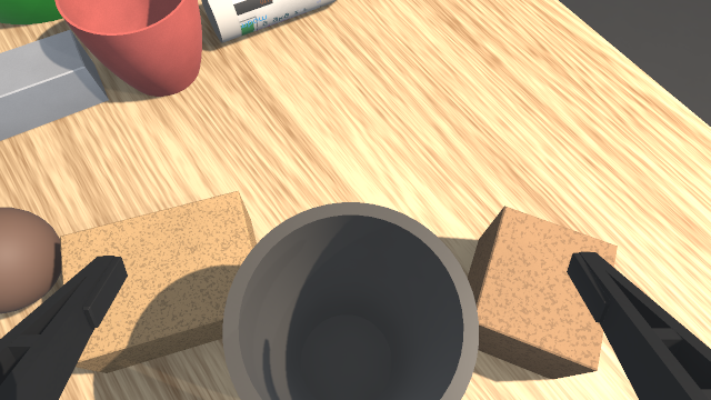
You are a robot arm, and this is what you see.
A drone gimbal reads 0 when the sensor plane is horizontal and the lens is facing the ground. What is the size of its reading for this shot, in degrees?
25
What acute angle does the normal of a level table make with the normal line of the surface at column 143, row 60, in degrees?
84
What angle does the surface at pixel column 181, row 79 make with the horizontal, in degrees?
73
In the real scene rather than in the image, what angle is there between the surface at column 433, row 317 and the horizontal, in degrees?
88
